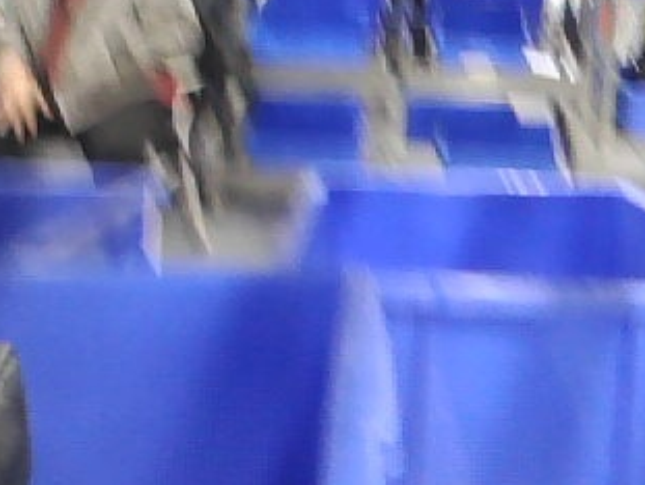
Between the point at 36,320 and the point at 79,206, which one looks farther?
the point at 79,206

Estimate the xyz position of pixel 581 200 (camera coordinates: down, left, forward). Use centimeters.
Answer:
(-4.0, -24.1, 95.5)

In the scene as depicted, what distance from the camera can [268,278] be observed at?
1.874 ft

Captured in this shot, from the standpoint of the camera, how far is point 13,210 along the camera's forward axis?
3.264 ft

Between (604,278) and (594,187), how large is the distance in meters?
0.09

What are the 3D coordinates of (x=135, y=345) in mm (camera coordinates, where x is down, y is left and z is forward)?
(54, 101, 569)

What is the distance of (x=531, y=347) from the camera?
26.46 inches

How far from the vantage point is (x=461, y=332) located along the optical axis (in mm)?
673

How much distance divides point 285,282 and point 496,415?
0.20m

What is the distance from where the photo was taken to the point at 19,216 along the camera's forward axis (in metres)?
0.99

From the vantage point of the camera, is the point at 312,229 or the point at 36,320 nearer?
the point at 36,320

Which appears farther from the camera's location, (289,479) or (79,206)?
(79,206)

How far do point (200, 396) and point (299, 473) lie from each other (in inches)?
2.82

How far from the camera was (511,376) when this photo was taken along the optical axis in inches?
26.77

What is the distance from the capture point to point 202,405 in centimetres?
57.6

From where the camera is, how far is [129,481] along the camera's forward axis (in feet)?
1.92

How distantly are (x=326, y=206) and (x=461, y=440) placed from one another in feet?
1.18

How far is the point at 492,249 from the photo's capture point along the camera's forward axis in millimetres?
980

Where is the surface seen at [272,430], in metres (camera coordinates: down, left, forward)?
(0.101, 0.027, 0.580)

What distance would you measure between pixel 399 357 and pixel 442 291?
5.4 centimetres

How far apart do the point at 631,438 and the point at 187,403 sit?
0.30m
